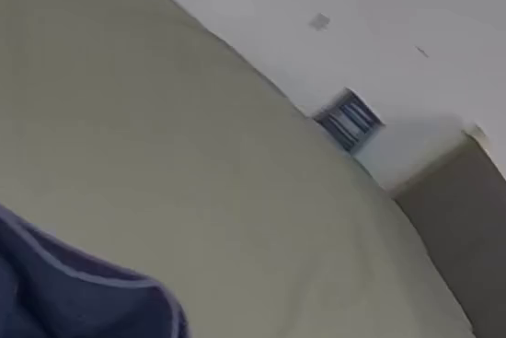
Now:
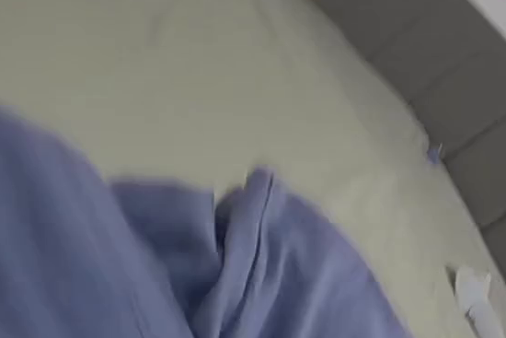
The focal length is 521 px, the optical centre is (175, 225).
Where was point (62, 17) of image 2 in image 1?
[248, 314]
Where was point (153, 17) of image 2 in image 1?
[294, 293]
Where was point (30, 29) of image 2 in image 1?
[235, 331]
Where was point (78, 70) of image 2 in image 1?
out of view
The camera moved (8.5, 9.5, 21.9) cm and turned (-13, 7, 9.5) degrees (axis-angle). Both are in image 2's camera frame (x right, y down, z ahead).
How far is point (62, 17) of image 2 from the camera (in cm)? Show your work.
Match in image 1: (248, 314)
Lens distortion: too large to triangulate
Estimated depth ≈ 30.7 cm
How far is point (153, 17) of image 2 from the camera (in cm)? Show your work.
Match in image 1: (294, 293)
Lens distortion: too large to triangulate
Estimated depth ≈ 41.0 cm
